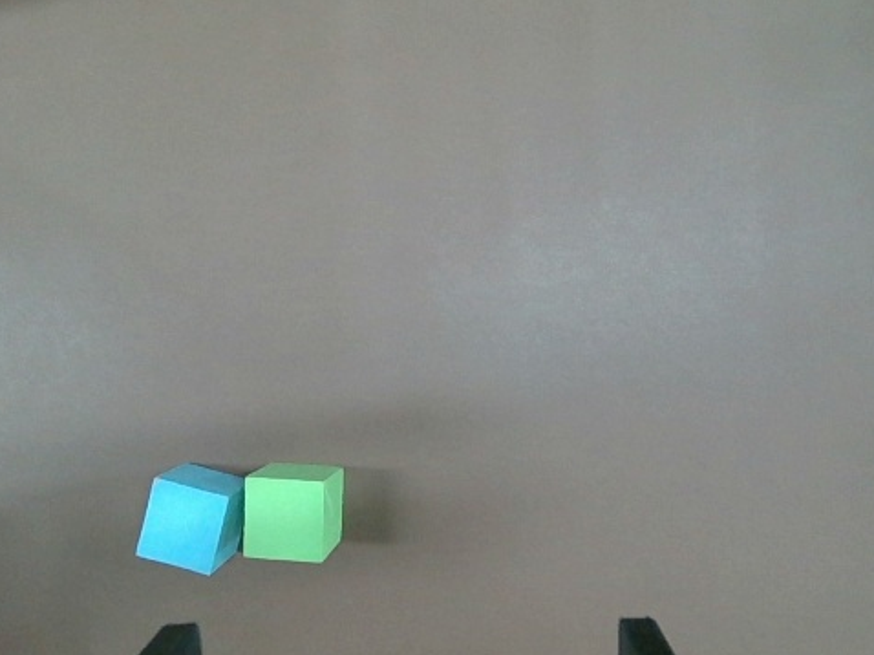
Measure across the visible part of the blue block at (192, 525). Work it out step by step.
True size ≈ 7.5 cm
Edges: (183, 566), (207, 469)
Size in pixels = √((207 − 183)² + (566 − 469)²) = 100 px
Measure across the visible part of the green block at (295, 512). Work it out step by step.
True size ≈ 7.1 cm
Edges: (246, 510), (341, 515)
Size in pixels = √((341 − 246)² + (515 − 510)²) = 95 px
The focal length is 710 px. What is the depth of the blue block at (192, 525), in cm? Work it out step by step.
Depth = focal length × true size ÷ size in pixels = 710 × 7.5 ÷ 100 = 53.2 cm
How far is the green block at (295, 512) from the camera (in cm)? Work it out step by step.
Depth = focal length × true size ÷ size in pixels = 710 × 7.1 ÷ 95 = 53.1 cm
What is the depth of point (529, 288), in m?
0.56
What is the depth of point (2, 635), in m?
0.59
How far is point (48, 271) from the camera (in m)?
0.58
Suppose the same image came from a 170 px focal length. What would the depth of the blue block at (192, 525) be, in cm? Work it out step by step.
Depth = focal length × true size ÷ size in pixels = 170 × 7.5 ÷ 100 = 12.8 cm
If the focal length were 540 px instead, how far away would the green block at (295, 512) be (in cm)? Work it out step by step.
Depth = focal length × true size ÷ size in pixels = 540 × 7.1 ÷ 95 = 40.4 cm
